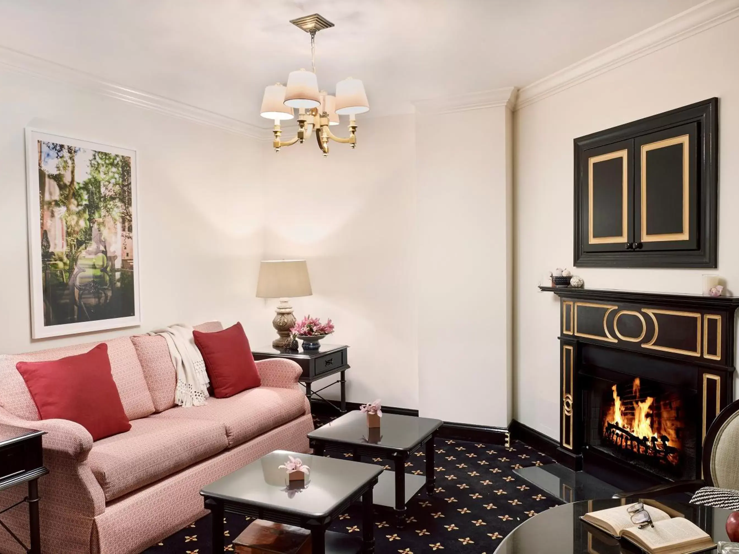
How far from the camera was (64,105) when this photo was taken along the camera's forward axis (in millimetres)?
3529

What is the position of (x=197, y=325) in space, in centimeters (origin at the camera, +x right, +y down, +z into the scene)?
(-134, 38, 439)

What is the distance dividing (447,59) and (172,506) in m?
3.08

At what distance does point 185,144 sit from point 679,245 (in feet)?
11.7

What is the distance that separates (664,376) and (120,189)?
3.65 meters

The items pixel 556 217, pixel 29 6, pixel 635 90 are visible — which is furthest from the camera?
pixel 556 217

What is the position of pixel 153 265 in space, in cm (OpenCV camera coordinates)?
(-162, -9, 421)

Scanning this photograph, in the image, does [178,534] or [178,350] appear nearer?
[178,534]

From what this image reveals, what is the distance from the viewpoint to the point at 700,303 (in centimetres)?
289

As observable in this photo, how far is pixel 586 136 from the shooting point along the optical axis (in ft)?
12.3

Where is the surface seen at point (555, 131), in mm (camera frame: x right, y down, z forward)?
(1315, -1031, 4040)

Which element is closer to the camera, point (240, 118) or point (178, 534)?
point (178, 534)

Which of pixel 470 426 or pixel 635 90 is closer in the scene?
pixel 635 90

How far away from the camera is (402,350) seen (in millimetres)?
4977

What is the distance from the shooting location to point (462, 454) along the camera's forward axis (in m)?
4.15

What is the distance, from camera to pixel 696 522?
1762mm

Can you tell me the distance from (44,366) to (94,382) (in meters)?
0.26

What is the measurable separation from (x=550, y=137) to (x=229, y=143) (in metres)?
2.70

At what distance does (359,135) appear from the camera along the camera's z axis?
16.6 ft

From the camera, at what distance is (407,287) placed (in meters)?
4.92

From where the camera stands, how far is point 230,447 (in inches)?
135

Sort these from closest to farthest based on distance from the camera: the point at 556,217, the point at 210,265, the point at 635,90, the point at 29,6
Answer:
1. the point at 29,6
2. the point at 635,90
3. the point at 556,217
4. the point at 210,265

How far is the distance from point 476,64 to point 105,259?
9.19ft
